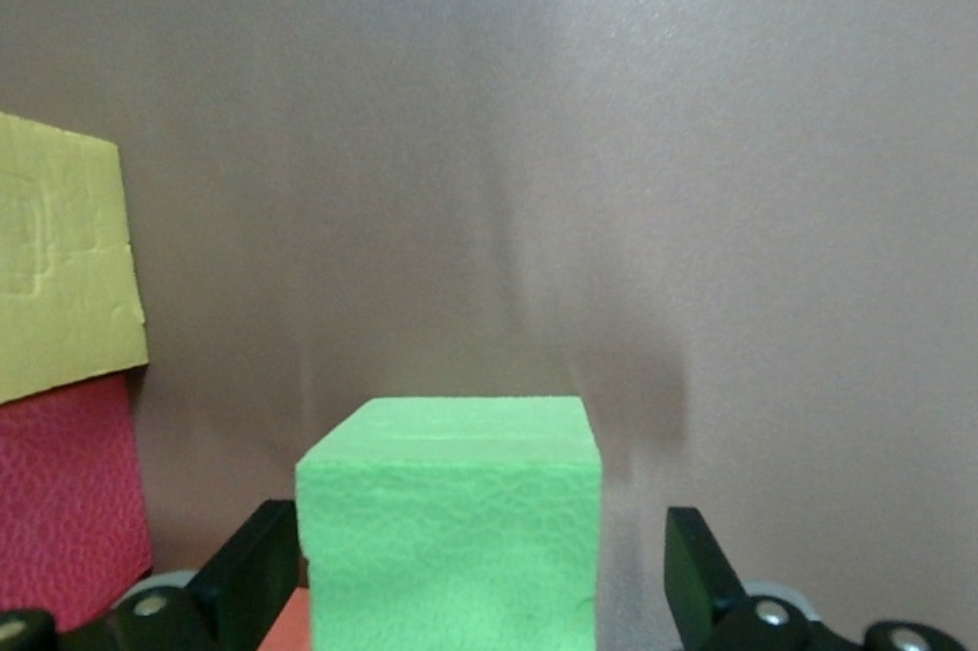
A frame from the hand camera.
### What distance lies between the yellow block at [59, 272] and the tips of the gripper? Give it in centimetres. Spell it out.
Twelve centimetres.

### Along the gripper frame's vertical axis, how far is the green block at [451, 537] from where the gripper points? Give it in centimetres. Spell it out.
Two centimetres up.

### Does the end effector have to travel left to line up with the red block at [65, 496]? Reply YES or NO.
YES.

